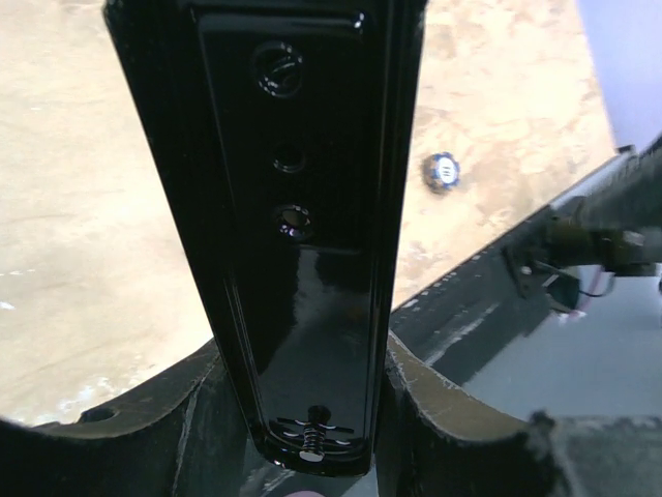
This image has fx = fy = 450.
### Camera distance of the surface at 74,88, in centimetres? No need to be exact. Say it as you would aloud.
twenty-nine centimetres

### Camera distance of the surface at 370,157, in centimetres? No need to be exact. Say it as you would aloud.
six centimetres

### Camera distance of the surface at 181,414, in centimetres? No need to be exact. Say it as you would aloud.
seven centimetres

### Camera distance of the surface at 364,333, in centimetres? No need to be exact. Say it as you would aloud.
nine centimetres

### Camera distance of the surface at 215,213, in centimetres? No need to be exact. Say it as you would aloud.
seven centimetres

